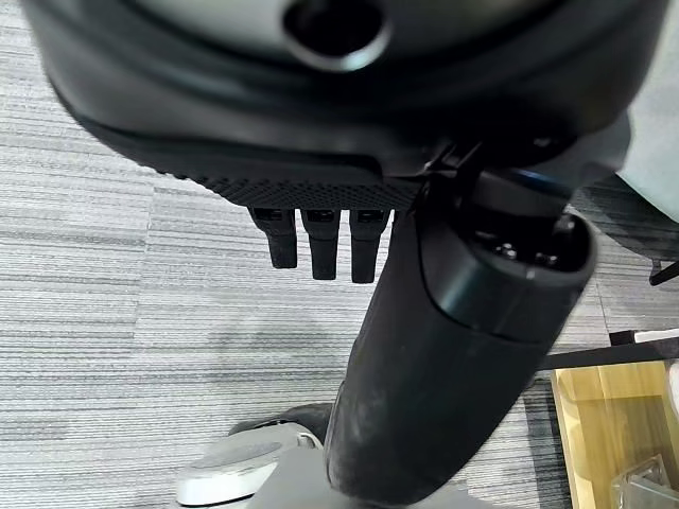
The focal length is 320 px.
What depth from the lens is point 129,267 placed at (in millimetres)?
526

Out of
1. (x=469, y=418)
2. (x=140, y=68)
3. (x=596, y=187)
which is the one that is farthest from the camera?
(x=596, y=187)

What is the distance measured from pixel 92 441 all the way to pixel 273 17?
61.8 cm

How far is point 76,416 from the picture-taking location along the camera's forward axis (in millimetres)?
459

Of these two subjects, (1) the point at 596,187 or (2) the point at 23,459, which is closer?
(2) the point at 23,459

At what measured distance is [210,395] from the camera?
50.3 centimetres

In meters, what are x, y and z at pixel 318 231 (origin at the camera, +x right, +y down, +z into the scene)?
(-0.016, -0.015, 0.139)

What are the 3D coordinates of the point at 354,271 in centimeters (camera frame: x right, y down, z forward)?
(-0.1, 0.3, 17.2)

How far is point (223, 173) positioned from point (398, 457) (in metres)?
0.07

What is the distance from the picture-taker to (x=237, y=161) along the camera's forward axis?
0.06 m

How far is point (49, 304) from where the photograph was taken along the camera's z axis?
19.23 inches

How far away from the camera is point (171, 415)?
485 millimetres

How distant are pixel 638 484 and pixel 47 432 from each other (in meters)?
0.86

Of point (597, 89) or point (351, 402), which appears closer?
point (597, 89)

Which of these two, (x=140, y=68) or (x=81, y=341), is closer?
(x=140, y=68)

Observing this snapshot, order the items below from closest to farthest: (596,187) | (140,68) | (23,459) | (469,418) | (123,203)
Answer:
1. (140,68)
2. (469,418)
3. (23,459)
4. (123,203)
5. (596,187)

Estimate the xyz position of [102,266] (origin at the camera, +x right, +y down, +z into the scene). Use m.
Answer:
(-0.408, 0.000, 0.518)

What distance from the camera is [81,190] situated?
54.4cm

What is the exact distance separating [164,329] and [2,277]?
0.824 ft

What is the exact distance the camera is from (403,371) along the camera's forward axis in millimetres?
65

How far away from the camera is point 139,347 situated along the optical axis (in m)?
0.50

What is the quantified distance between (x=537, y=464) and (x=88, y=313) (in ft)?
2.61
